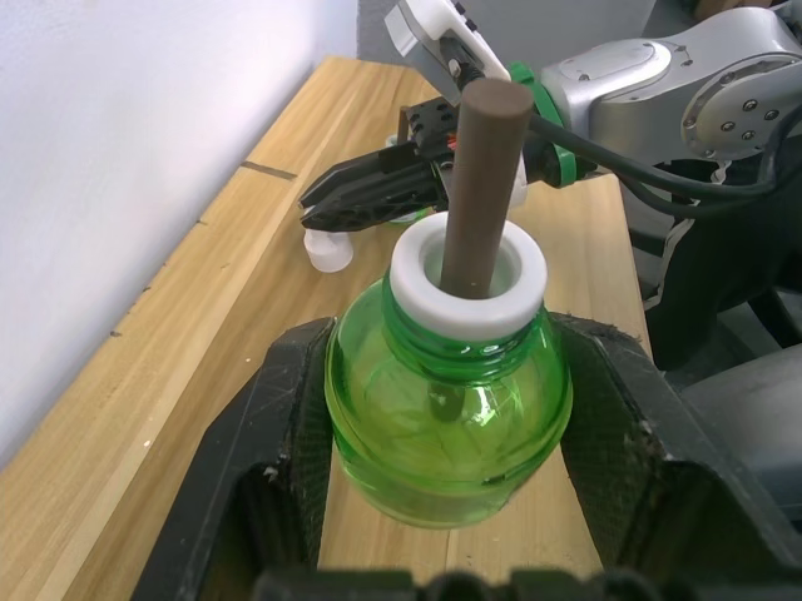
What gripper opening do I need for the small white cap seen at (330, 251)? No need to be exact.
About 0.03 m.
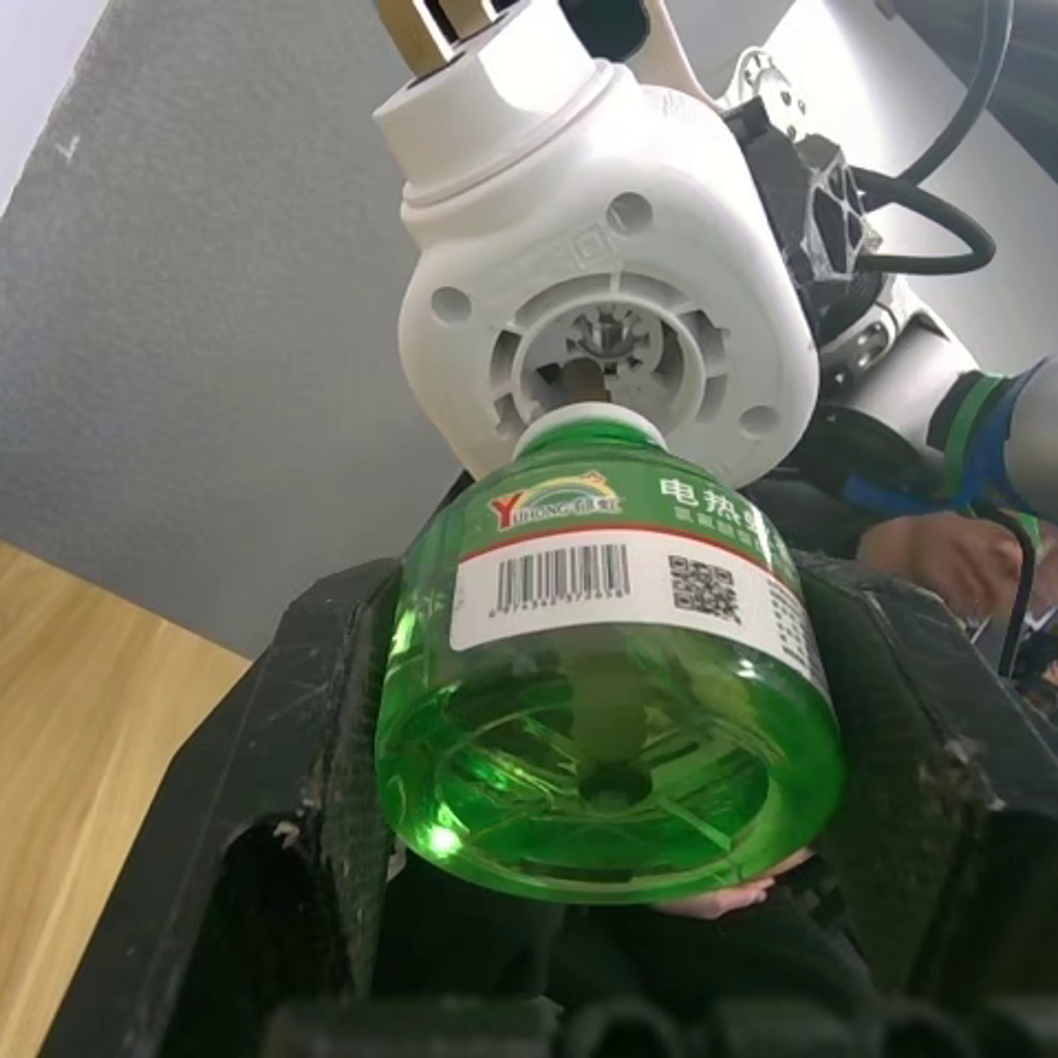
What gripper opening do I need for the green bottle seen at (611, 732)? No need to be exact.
About 0.04 m.
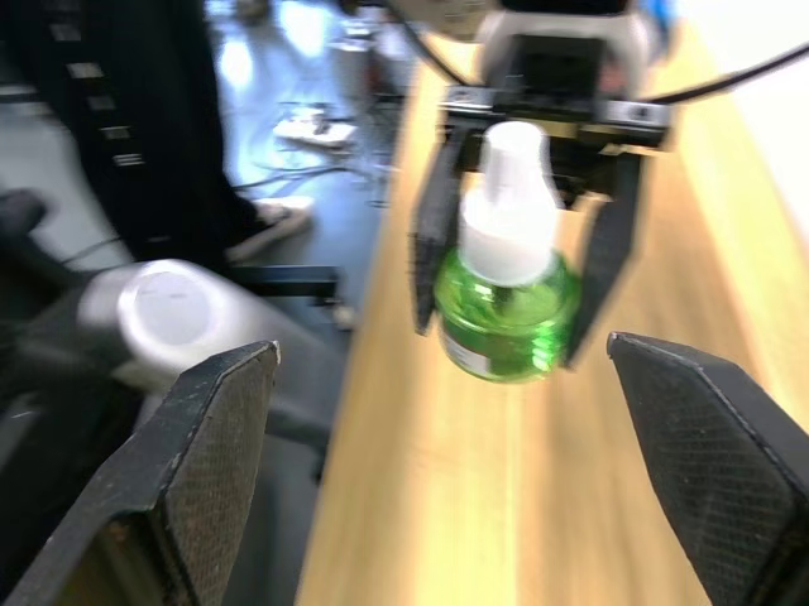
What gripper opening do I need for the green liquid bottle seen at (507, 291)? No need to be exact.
About 0.03 m.
